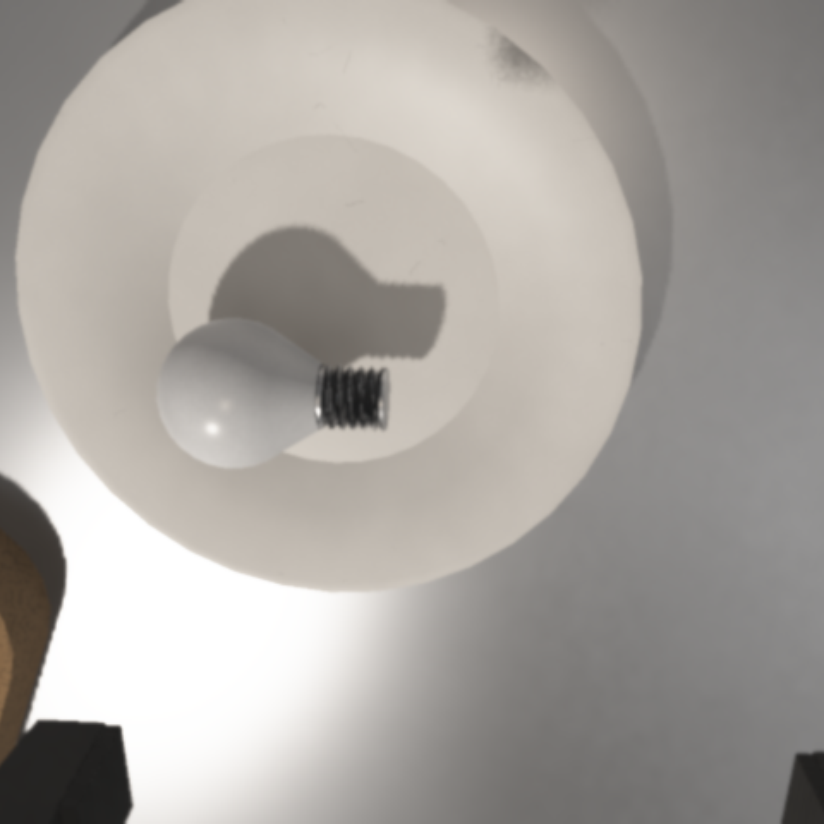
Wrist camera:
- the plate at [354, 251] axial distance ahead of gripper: 13.4cm.
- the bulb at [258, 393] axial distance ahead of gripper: 9.8cm.
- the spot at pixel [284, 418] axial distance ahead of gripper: 10.0cm.
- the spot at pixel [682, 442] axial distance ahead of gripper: 13.6cm.
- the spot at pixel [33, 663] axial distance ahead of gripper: 13.0cm.
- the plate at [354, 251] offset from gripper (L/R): Left by 2.8cm.
